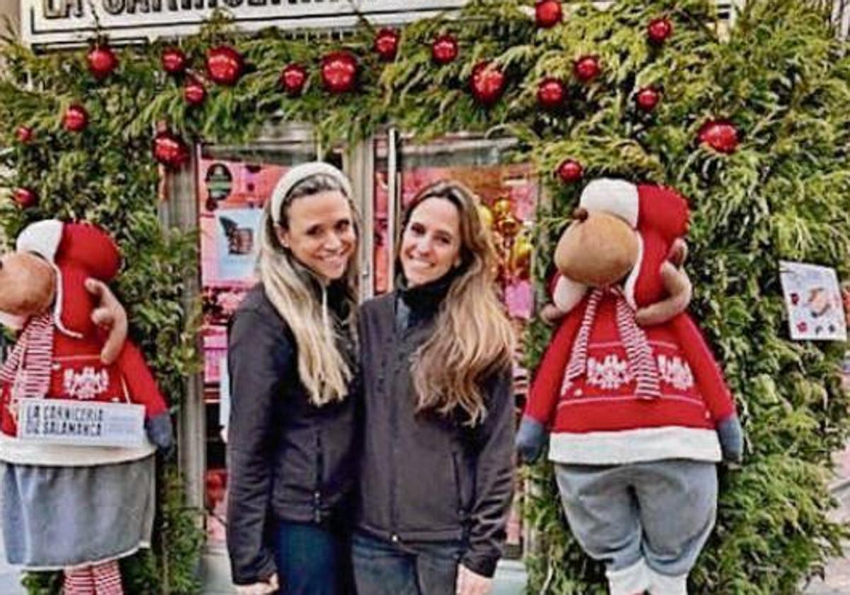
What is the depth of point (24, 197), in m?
3.314
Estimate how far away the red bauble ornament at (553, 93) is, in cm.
281.2
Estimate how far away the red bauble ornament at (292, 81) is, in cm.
309.4
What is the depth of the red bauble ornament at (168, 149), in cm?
326.2
